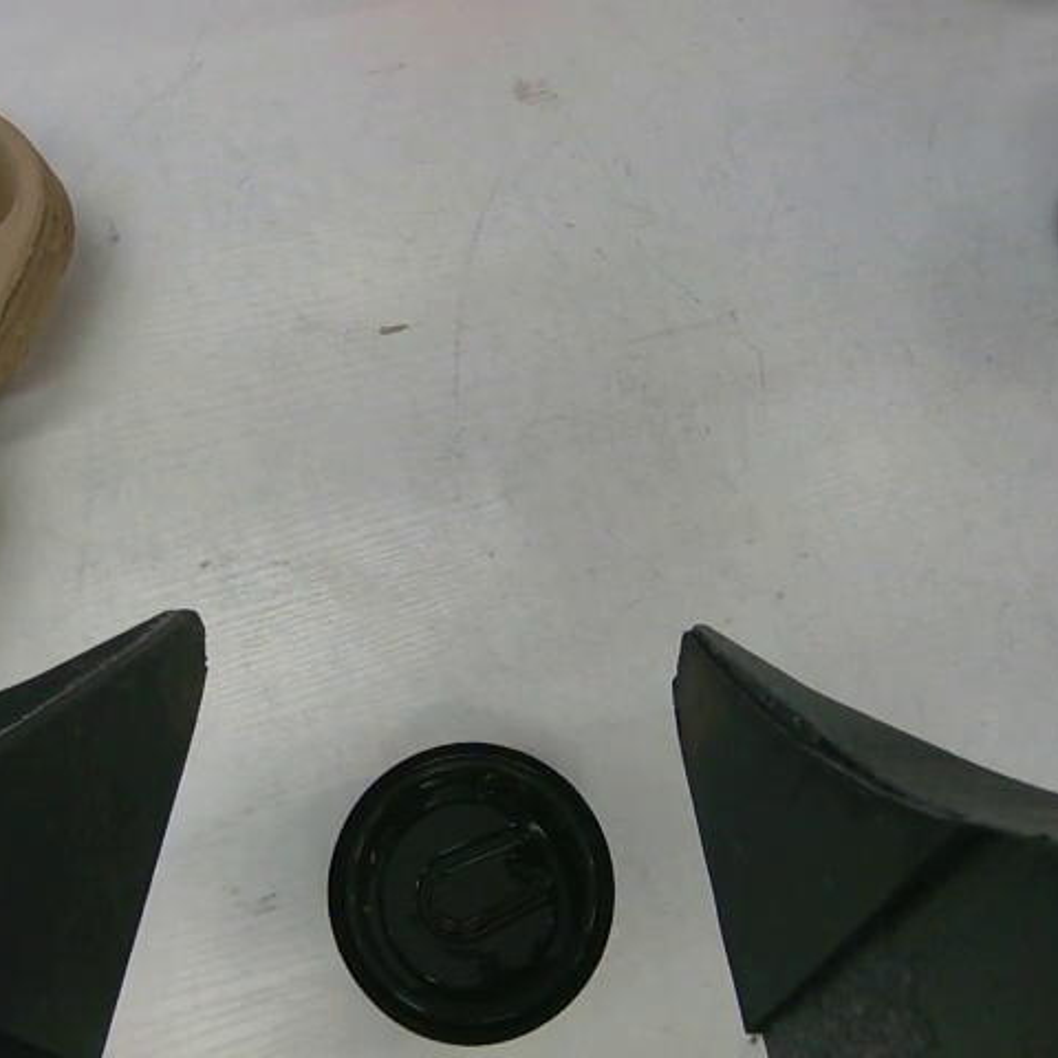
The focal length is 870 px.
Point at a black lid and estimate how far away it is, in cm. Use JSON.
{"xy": [472, 891], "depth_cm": 28.3}
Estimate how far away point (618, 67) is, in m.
0.39
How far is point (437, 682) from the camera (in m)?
0.34
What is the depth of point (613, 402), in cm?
36.2
